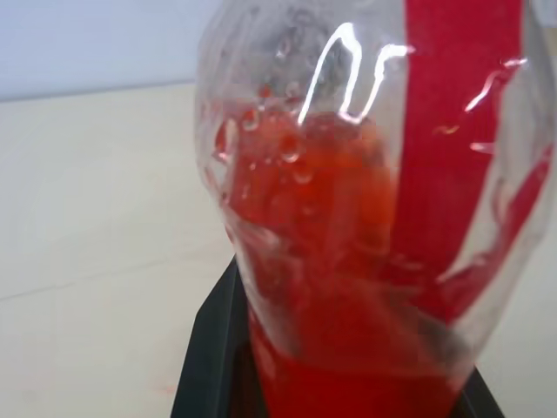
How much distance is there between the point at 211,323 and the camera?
6.7 centimetres

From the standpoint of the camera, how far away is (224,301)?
0.230ft

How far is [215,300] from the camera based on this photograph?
7.1 centimetres

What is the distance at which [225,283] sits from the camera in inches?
2.95
